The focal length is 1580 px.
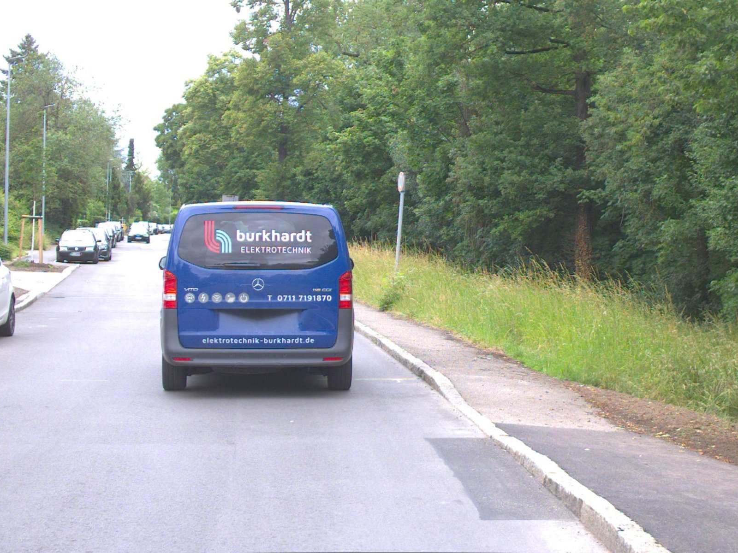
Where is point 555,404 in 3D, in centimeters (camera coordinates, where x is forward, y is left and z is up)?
(1493, -176, -120)

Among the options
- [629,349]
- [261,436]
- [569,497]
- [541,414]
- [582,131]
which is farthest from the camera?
[582,131]

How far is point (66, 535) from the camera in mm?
8121

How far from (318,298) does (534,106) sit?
3614 centimetres

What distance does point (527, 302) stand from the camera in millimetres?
24434

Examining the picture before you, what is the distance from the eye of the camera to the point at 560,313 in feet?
73.2

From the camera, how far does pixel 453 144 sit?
5658cm

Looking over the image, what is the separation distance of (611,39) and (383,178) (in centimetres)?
2577

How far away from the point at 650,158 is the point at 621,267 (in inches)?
371

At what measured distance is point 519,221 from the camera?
47822 mm

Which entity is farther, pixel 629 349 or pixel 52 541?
pixel 629 349

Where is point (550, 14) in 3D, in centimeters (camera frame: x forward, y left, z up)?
(4626, -532, 761)

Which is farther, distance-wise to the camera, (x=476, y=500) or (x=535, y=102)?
(x=535, y=102)

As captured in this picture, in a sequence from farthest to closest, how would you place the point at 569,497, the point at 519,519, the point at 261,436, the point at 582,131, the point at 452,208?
the point at 452,208 → the point at 582,131 → the point at 261,436 → the point at 569,497 → the point at 519,519

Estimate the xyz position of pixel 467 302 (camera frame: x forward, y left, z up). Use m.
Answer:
(26.24, -1.63, -0.43)

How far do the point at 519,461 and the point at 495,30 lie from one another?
1363 inches

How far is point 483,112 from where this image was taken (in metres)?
56.2

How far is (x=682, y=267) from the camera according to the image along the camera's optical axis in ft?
139

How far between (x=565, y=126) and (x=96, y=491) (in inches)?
1475

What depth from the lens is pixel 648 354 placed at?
19.3 metres

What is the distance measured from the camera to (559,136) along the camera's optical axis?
47223 mm

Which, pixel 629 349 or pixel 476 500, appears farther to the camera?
pixel 629 349

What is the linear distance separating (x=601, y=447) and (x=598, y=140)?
1197 inches
